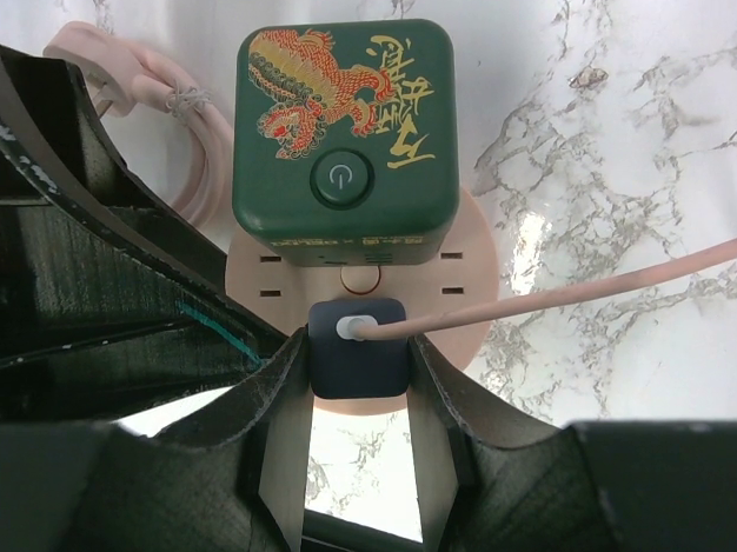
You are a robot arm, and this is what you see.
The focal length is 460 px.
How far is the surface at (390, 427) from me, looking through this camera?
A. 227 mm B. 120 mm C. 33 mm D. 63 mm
A. 227 mm
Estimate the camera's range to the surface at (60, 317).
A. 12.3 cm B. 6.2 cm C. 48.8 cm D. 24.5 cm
A. 12.3 cm
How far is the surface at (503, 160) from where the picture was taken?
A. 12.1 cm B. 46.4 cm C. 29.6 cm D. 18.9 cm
D. 18.9 cm
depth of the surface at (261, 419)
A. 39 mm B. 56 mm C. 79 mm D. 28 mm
C. 79 mm
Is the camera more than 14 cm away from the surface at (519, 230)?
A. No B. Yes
B. Yes
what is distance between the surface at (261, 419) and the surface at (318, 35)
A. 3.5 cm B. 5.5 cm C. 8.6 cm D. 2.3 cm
C. 8.6 cm
